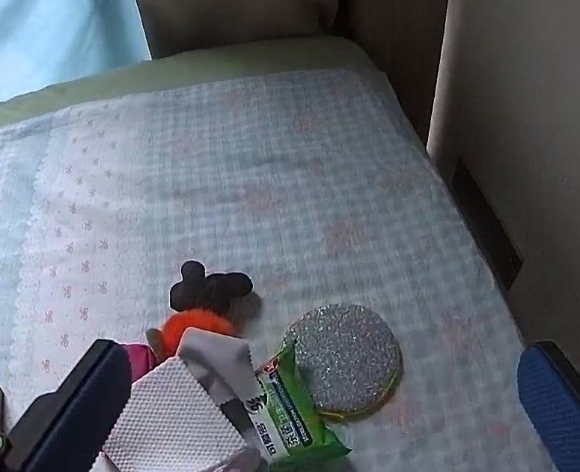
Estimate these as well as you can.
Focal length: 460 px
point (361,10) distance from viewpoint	74.1 cm
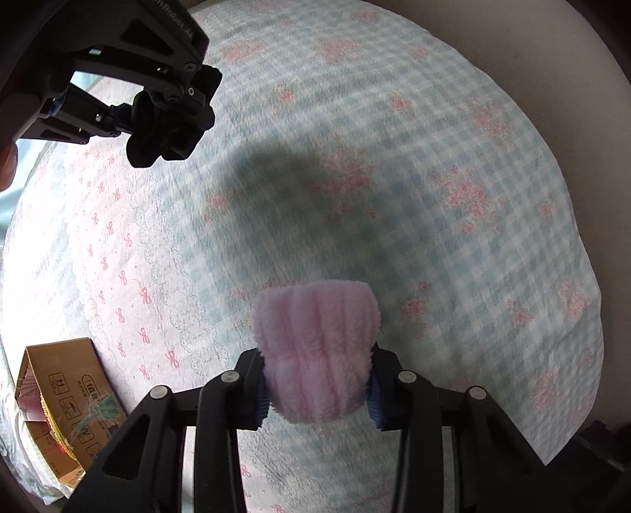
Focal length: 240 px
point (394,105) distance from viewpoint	16.5 cm
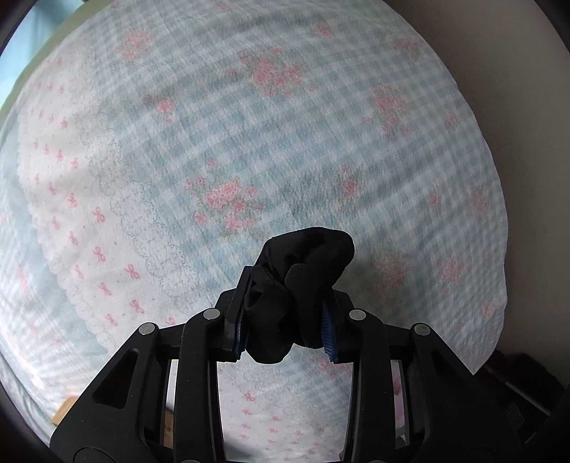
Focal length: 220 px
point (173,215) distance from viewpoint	15.5 cm
